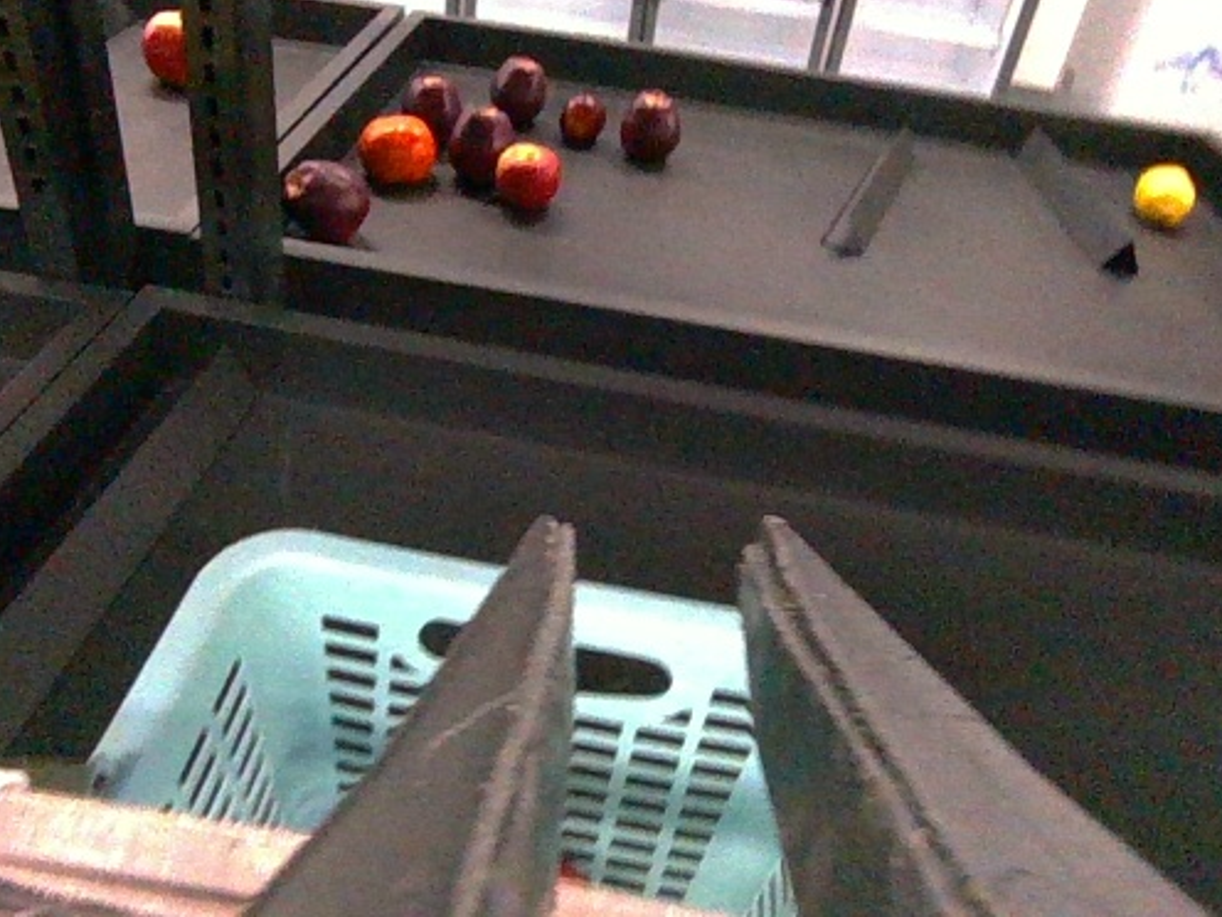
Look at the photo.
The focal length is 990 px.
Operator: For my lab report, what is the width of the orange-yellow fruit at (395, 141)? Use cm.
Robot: approximately 9.2 cm
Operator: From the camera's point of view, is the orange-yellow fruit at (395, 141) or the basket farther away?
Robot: the orange-yellow fruit
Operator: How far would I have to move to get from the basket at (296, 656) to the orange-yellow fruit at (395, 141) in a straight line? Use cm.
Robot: approximately 80.1 cm
